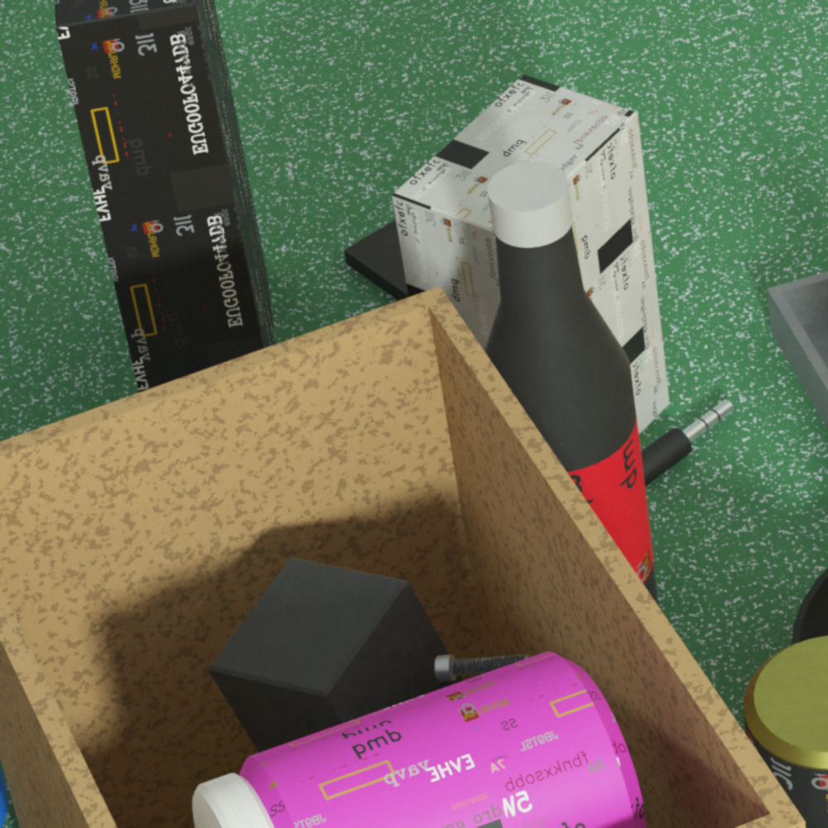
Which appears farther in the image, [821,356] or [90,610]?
[821,356]

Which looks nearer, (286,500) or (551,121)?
(286,500)

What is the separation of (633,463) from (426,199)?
14.0cm

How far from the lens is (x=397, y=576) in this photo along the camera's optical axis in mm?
1489

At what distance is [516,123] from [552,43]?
318 mm

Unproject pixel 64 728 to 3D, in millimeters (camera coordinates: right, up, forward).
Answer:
(-114, -102, 1275)

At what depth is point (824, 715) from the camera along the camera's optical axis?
137.2cm

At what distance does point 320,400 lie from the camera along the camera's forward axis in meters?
1.42

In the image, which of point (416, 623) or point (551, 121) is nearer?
point (416, 623)

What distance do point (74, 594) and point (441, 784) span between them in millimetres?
251

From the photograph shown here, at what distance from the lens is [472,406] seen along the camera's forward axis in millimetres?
1404

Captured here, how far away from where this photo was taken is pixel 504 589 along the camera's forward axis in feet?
4.78

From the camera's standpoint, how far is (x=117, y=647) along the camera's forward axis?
1.46 metres

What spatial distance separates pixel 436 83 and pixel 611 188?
1.032 feet

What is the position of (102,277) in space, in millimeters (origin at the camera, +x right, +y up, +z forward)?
(-144, 63, 1811)

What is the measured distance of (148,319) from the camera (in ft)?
5.16

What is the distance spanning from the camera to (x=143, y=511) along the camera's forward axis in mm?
1422
